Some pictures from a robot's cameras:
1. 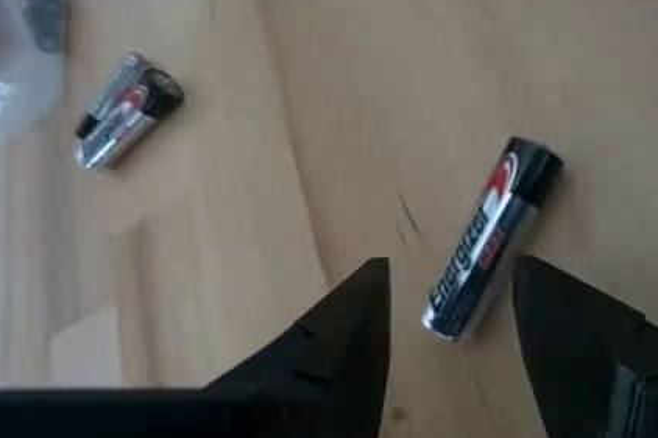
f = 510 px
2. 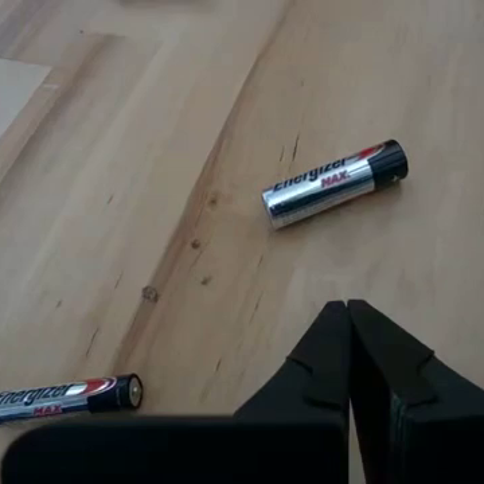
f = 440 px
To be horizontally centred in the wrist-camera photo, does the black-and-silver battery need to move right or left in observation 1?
Right
